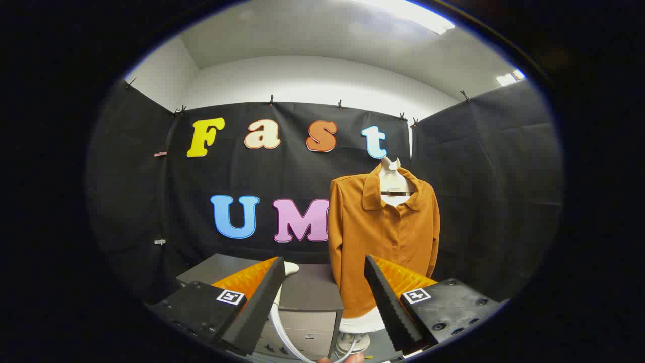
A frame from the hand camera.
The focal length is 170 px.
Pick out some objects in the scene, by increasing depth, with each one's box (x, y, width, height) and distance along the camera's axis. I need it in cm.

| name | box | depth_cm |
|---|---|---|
| orange shirt | [328, 163, 112, 155] | 48.6 |
| yellow letter | [187, 117, 38, 40] | 81.0 |
| blue letter | [211, 195, 49, 44] | 83.4 |
| yellow letter | [244, 119, 36, 30] | 93.7 |
| pink letter | [273, 199, 56, 44] | 95.2 |
| black curtain | [167, 102, 243, 164] | 97.0 |
| brown letter | [306, 120, 31, 32] | 102.4 |
| blue letter | [361, 126, 26, 33] | 111.0 |

